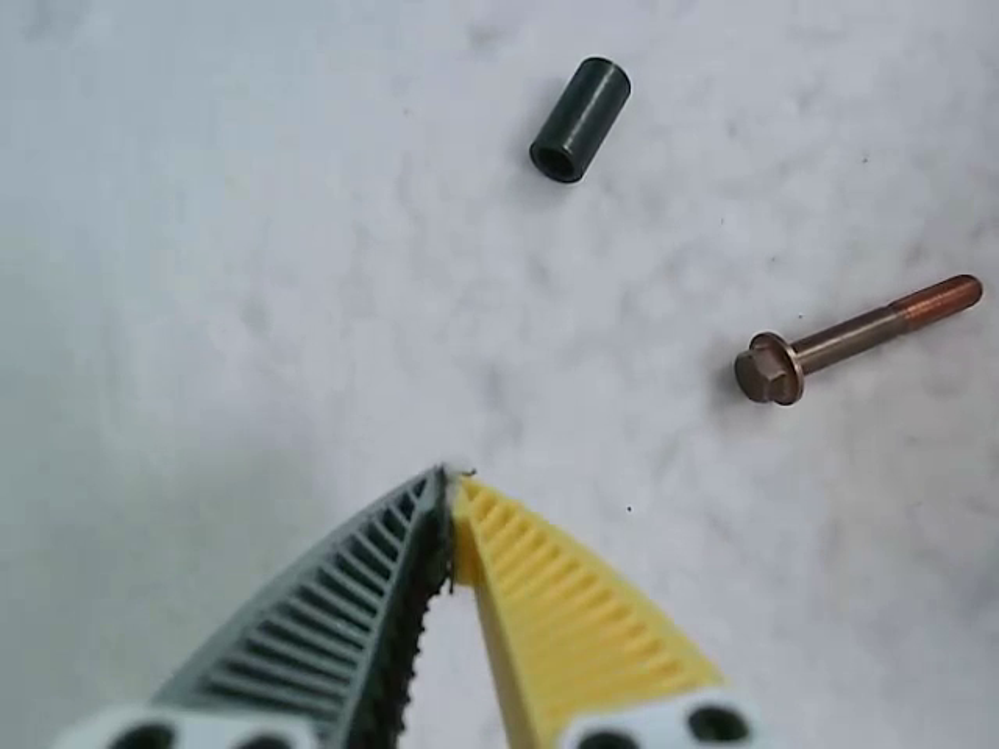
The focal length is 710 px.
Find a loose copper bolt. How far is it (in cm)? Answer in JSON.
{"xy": [856, 337], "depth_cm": 17.5}
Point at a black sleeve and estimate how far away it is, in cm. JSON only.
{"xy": [578, 119], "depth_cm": 18.9}
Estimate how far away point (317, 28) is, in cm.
20.8
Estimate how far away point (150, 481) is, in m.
0.178
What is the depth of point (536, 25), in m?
0.209
